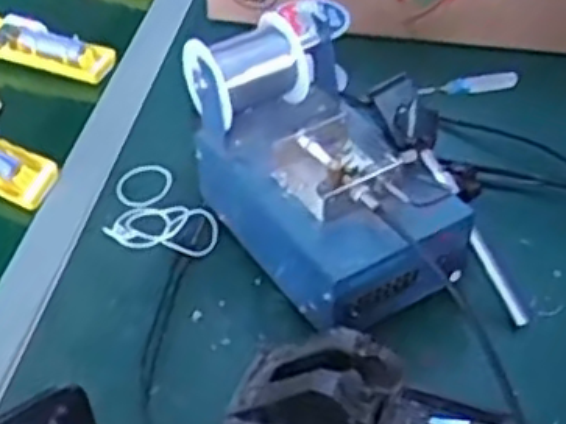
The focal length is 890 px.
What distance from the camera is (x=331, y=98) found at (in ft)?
2.161

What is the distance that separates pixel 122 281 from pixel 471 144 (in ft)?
0.992

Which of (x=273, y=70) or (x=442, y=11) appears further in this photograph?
(x=442, y=11)

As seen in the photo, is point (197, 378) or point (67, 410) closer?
point (67, 410)

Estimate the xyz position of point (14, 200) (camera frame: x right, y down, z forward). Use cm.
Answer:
(-21.5, -0.9, 70.4)

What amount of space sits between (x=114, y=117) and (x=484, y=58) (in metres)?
0.353

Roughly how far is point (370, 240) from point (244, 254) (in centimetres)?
12.0

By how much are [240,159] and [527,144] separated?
241 mm

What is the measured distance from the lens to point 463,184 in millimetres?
618

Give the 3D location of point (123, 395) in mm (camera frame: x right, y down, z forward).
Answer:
(-102, 117, 560)

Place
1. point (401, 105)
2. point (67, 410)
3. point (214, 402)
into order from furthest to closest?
point (401, 105) > point (214, 402) > point (67, 410)

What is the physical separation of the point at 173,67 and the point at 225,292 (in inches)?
7.00

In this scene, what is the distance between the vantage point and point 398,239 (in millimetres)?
551

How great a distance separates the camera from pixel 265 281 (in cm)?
62.7

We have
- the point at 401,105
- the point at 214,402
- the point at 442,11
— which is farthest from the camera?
the point at 442,11

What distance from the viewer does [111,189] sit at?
2.276 feet

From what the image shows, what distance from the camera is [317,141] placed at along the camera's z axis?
1.996 feet

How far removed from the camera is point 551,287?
0.621 metres

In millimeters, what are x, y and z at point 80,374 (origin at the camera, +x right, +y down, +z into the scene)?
(-134, 107, 576)

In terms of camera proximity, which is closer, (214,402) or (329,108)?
(214,402)

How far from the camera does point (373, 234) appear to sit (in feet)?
1.838

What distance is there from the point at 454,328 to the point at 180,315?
18.6cm

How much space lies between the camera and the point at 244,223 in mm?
630
